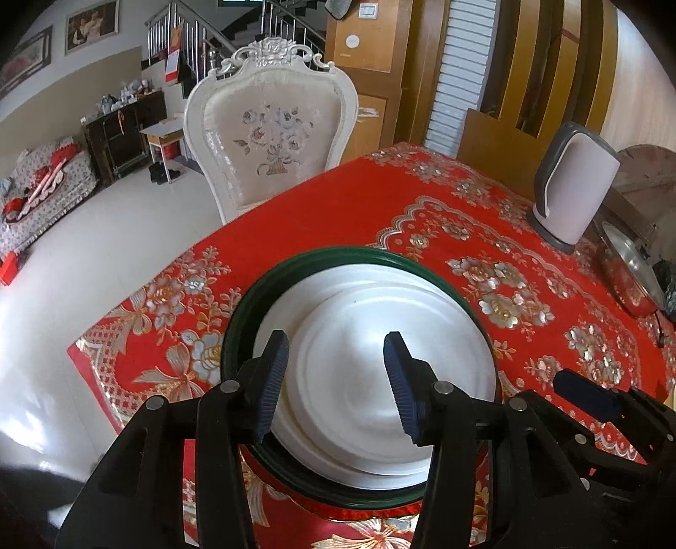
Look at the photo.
distance from the dark green plate at (237, 330) to the white carved chair at (275, 139) is roughly 65 cm
The depth offset of pixel (139, 270) relative to the dark green plate at (237, 330) is 107 cm.
Straight-line distance, pixel (290, 461) to pixel (154, 349): 18 cm.
The white carved chair at (275, 139) is more remote from the camera than pixel (290, 461) by 53 cm.
The image puts pixel (199, 192) at a depth of 177 cm.
Pixel (482, 461) is at a depth of 15 cm.
